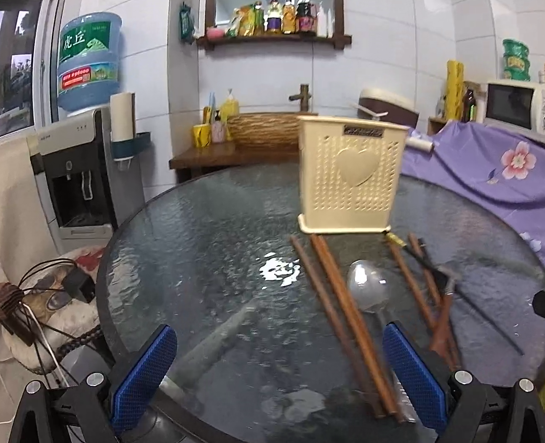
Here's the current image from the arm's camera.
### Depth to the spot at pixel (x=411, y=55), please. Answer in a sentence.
In this image, the depth of the spot at pixel (x=411, y=55) is roughly 108.6 centimetres.

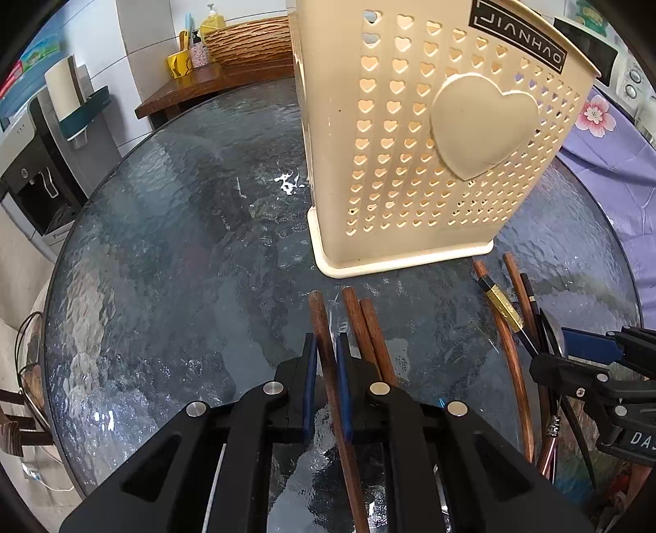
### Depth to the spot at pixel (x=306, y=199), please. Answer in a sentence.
In this image, the depth of the spot at pixel (x=306, y=199) is roughly 18.7 centimetres.

